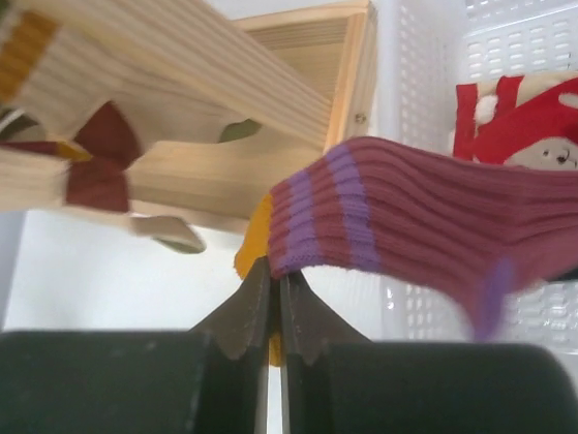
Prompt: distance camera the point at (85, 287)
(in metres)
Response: around 0.601 m

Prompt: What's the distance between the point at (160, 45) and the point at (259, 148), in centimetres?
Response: around 25.3 cm

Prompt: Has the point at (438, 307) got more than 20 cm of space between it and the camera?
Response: yes

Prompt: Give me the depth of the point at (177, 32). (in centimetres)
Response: around 22.6 cm

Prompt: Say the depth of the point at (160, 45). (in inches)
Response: around 8.7 in

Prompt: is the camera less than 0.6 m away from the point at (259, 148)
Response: yes

